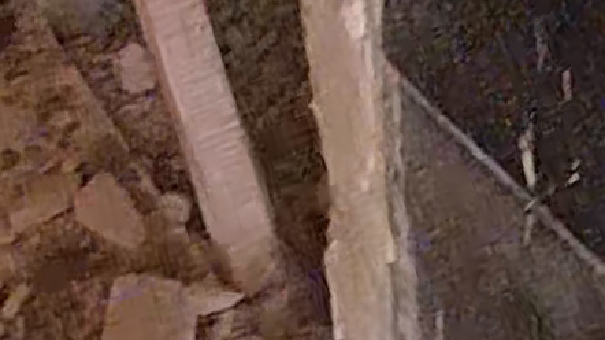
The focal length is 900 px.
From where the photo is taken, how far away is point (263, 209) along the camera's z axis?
0.910 metres

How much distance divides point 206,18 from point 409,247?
0.450m

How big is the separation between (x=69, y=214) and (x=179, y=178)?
0.194 meters

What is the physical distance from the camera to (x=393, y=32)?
1.195 feet

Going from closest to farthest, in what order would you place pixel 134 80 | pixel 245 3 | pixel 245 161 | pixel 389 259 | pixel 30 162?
pixel 389 259 → pixel 245 3 → pixel 245 161 → pixel 30 162 → pixel 134 80

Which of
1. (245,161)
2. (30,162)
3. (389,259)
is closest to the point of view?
(389,259)

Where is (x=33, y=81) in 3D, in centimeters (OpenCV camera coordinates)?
(-34.2, -11.2, 112.4)

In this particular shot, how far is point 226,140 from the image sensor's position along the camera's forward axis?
89.2 cm

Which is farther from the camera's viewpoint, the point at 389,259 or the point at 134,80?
the point at 134,80

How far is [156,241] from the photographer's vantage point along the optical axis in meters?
0.917

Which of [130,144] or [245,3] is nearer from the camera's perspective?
[245,3]

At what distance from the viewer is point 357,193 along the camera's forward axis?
1.552 feet

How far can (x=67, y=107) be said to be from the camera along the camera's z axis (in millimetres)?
1095

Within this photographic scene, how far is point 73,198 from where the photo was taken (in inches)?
37.46

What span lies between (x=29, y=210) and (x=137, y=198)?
0.117 metres

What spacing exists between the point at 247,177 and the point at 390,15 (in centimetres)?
55.5

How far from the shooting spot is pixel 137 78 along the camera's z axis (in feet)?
3.789

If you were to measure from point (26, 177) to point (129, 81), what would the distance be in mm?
204

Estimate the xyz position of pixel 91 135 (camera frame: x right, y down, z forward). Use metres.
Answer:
(-0.256, -0.042, 1.077)

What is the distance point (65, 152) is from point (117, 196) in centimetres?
14.9

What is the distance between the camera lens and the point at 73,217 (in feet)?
3.061

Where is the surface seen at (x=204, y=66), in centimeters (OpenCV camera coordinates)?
(-9.4, -9.9, 85.6)

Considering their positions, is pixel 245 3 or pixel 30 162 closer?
pixel 245 3
